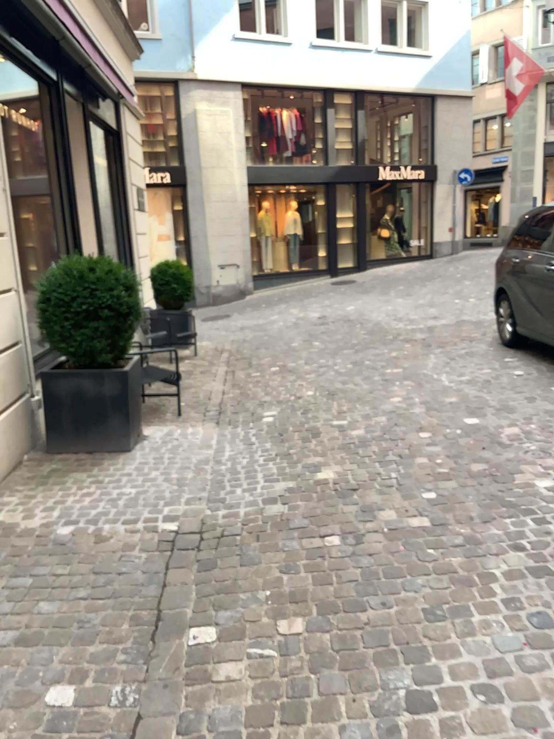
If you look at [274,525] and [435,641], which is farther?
[274,525]

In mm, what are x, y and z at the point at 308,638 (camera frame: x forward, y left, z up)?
(2195, -117, -981)

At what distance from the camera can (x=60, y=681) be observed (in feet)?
6.79

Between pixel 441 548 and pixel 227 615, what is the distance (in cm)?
97

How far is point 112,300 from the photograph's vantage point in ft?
14.1

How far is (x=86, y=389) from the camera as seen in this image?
4.33m

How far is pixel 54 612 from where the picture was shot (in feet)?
8.02

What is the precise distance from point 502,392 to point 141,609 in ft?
11.4

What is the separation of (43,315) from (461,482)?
2.95 meters

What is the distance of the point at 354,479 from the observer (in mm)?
3578

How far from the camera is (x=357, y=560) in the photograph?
105 inches

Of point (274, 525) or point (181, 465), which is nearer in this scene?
point (274, 525)

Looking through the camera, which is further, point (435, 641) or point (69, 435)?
point (69, 435)

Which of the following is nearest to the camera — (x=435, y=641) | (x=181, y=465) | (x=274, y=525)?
(x=435, y=641)

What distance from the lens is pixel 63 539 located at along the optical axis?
3.05m

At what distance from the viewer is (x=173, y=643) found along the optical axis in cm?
223

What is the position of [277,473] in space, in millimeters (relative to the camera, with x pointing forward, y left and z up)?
(3811, -8, -690)

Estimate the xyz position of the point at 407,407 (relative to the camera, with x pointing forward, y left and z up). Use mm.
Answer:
(4859, -1029, -358)

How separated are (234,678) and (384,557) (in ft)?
2.93

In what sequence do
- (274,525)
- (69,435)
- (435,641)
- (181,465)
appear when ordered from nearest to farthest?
1. (435,641)
2. (274,525)
3. (181,465)
4. (69,435)

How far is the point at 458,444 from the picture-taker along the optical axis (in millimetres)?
3943

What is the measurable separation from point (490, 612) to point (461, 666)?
0.32 metres

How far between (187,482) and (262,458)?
0.55 meters
